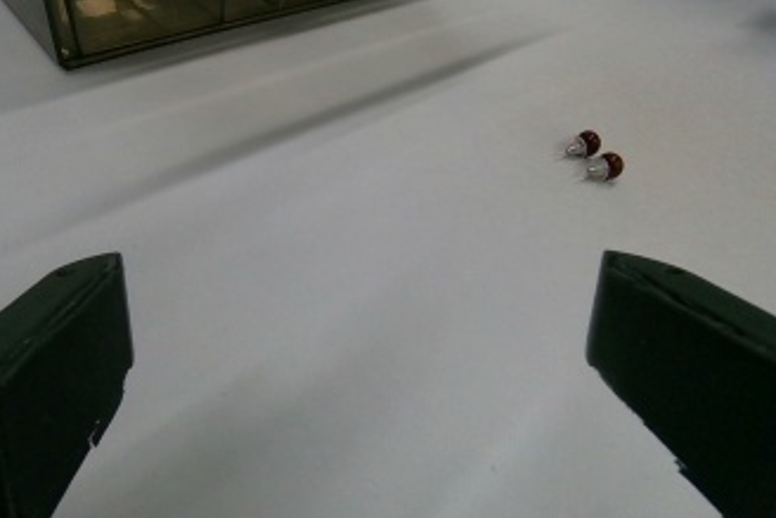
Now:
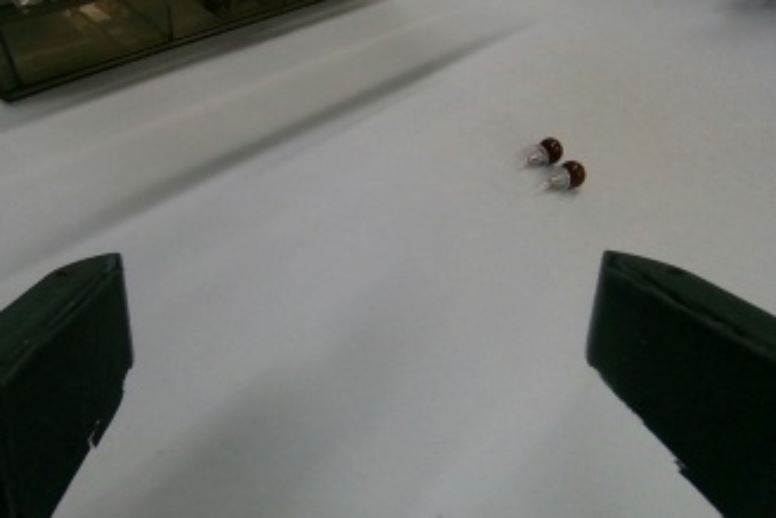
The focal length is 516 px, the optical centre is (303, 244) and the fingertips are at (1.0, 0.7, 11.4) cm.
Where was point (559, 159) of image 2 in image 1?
[597, 151]
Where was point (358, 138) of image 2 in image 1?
[400, 123]
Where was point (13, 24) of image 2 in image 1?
out of view
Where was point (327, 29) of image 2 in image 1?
[369, 23]
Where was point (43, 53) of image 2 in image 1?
[103, 26]
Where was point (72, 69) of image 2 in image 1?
[129, 43]
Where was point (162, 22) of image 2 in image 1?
[214, 5]
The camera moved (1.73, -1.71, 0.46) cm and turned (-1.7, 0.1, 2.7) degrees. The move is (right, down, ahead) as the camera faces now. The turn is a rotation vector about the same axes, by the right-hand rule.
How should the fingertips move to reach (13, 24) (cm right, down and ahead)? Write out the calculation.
In image 1: out of view, so can't triangulate
Depth by eye ≈ 19.6 cm
Right of the camera ≈ -11.2 cm
Down from the camera ≈ -8.4 cm
Offset = (right, down, depth) − fingertips = (-11.2, -8.4, 19.6) − (1.0, 0.7, 11.4) = (-12.2, -9.1, 8.2) cm
If I closed now, would that point be between the fingertips? no
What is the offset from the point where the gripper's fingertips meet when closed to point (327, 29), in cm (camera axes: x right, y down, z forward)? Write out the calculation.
In image 1: (369, 23)
Lens distortion: small
With the camera's turn undone = (369, 23) rotated by (1.7, -0.1, -2.7) degrees = (358, 2)
Disparity in x = 358 − 327 = 31 px
Pixels from centre = 358 − 303 = 55 px
Depth = (focal length × move right − pixels from centre × move ahead) / disparity = (516 × 1.73 − 55 × 0.46) / 31 = (892.68 − 25.3) / 31 = 867.38 / 31 = 28.0 cm
Right of the camera = (x − centre x) × depth / focal length = (327 − 303) × 28.0 / 516 = 1.3 cm
Down from the camera = (y − centre y) × depth / focal length = (29 − 244) × 28.0 / 516 = -11.7 cm
Offset = (right, down, depth) − fingertips = (1.3, -11.7, 28.0) − (1.0, 0.7, 11.4) = (0.3, -12.4, 16.6) cm
If I closed now, would that point be between the fingertips? no
